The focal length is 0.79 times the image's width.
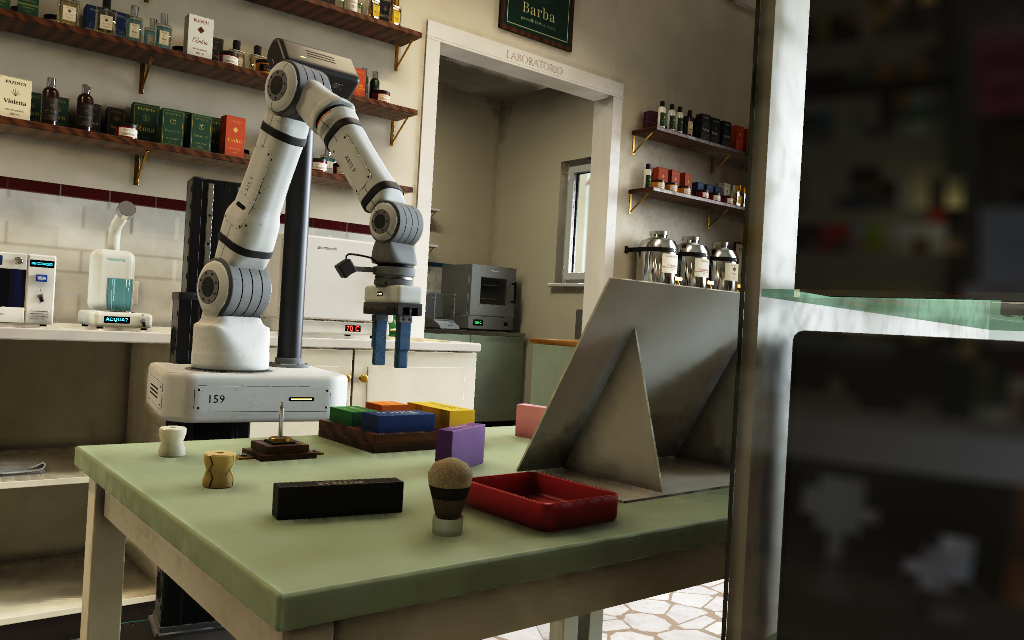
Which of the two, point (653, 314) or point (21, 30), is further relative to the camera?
point (21, 30)

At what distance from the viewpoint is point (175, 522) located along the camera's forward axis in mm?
767

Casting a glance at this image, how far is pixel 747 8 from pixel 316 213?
317.7cm

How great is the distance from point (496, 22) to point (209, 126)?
155.2cm

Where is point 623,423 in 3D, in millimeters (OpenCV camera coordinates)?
(146, 135, 1061)

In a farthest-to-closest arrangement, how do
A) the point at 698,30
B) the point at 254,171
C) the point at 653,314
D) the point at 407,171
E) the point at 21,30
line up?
the point at 698,30 > the point at 407,171 > the point at 21,30 > the point at 254,171 > the point at 653,314

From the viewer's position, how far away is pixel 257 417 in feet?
4.982

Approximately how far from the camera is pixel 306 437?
131.2 centimetres

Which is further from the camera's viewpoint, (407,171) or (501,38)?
(501,38)

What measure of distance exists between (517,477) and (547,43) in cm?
340.8

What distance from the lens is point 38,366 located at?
8.709ft

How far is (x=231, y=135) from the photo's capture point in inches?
113.84

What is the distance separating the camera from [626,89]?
14.303 feet

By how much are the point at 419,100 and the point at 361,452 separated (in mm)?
2627

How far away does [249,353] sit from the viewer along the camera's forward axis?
155.3 centimetres

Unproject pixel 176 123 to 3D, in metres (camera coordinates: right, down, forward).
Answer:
(-1.145, -0.670, 2.770)

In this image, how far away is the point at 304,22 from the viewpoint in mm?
3207

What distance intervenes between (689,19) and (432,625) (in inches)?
179.88

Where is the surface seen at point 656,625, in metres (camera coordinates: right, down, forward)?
(0.474, 1.001, 2.661)

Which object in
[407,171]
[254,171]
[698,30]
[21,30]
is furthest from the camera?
[698,30]

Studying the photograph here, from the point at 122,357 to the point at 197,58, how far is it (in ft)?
3.488

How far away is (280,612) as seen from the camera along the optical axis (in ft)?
1.903
